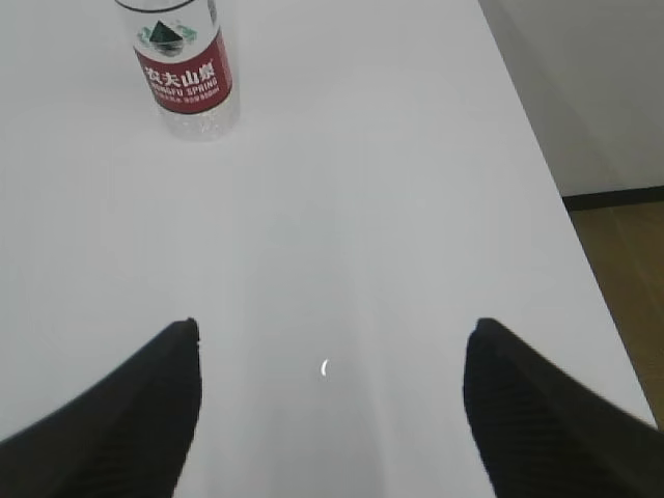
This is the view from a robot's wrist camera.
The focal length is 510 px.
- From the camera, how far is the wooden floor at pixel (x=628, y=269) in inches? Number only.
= 49.1
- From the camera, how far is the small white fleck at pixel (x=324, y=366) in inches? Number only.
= 12.9
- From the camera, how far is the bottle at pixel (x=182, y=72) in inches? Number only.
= 13.7
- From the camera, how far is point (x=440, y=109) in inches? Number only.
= 17.1
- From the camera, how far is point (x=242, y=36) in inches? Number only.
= 18.5
